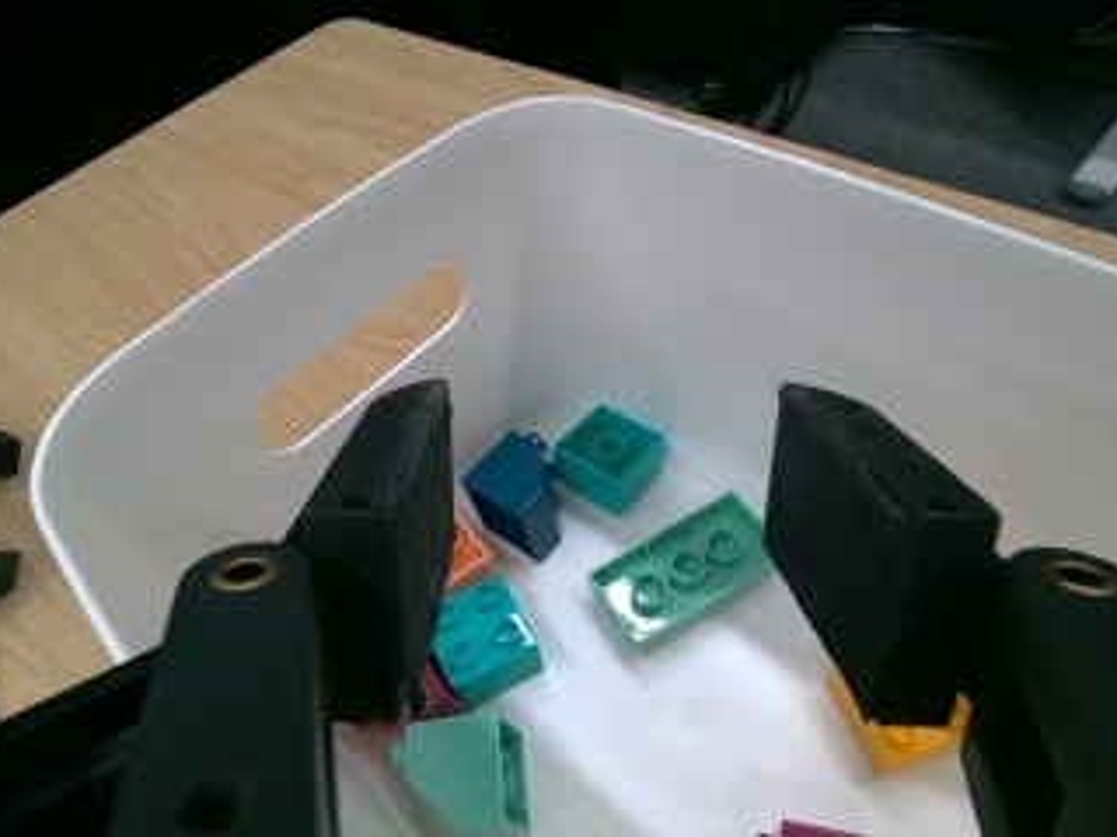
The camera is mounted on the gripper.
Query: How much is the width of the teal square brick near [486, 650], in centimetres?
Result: 3.0cm
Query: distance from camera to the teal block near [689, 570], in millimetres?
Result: 269mm
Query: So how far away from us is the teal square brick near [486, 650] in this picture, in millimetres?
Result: 249mm
